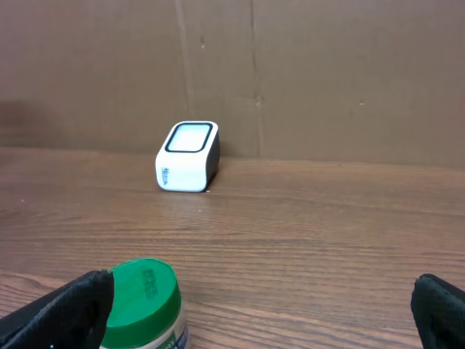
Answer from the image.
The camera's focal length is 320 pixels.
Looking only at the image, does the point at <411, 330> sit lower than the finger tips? Yep
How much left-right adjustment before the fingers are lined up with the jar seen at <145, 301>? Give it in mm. 85 millimeters left
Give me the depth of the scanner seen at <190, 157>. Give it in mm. 513 millimeters
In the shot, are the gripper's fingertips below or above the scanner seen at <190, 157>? Below
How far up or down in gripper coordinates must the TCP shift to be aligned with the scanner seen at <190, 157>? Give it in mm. 119 millimeters down
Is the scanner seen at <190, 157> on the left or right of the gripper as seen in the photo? Left
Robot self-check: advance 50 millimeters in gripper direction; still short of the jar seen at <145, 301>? Yep
